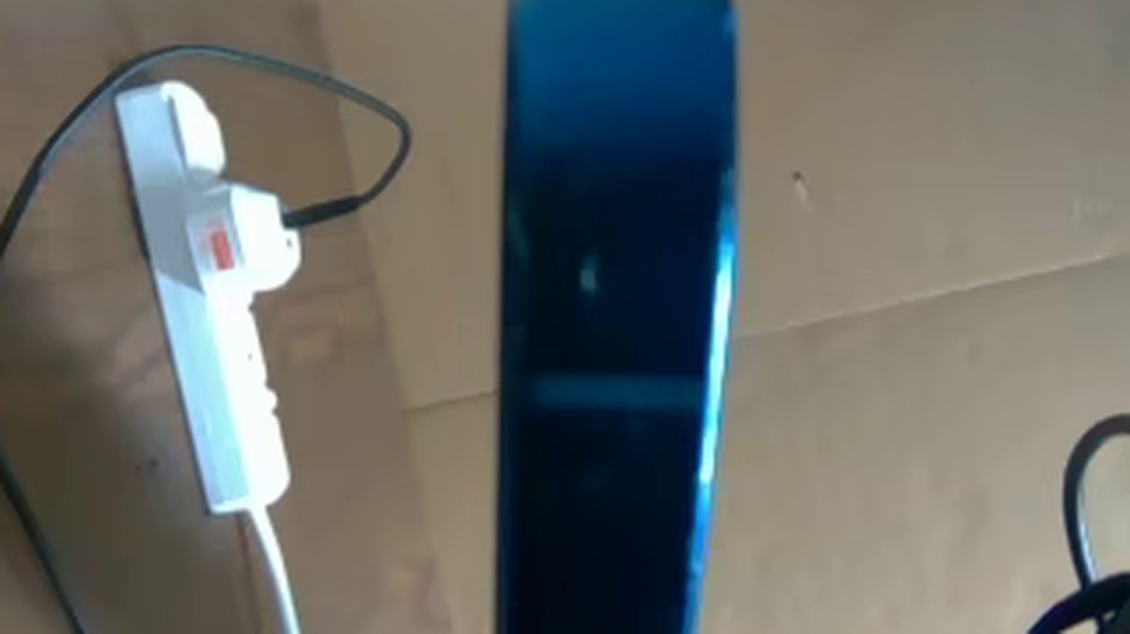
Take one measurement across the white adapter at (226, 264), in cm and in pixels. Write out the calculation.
Physical span ≈ 20.8 cm
Edge pixels: (183, 84), (282, 496)
Span in pixels = √((282 − 183)² + (496 − 84)²) = 424 px
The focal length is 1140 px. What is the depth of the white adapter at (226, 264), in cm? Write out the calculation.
Distance = focal length × physical span ÷ span in pixels = 1140 × 20.8 ÷ 424 = 55.9 cm
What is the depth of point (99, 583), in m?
0.435
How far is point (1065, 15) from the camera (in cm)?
87.8
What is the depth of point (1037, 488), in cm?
91.3
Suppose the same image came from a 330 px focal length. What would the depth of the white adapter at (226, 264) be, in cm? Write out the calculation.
Distance = focal length × physical span ÷ span in pixels = 330 × 20.8 ÷ 424 = 16.2 cm
